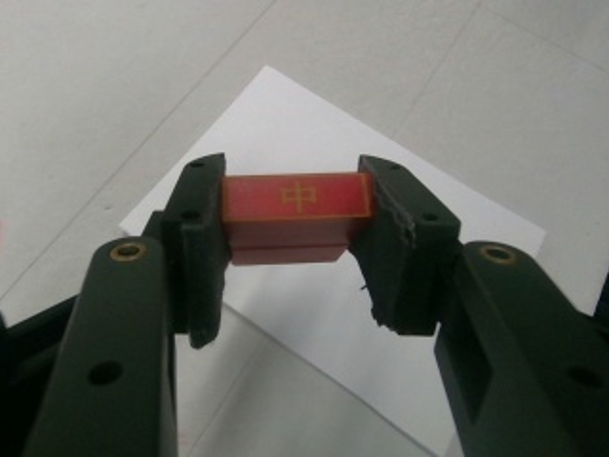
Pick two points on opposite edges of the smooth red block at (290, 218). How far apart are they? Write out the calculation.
Physical span ≈ 3.0 cm
Opposite edges: (223, 220), (371, 217)
Apparent span = sqrt((371 - 223)^2 + (220 - 217)^2) = 148 px
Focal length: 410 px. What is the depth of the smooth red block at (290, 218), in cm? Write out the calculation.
Distance from the camera = focal length * physical span / apparent span = 410 * 3.0 / 148 = 8.3 cm
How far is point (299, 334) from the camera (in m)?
0.16
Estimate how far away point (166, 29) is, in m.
0.21
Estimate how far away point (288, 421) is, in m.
0.15
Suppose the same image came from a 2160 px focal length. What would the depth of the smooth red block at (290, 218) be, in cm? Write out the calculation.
Distance from the camera = focal length * physical span / apparent span = 2160 * 3.0 / 148 = 43.8 cm
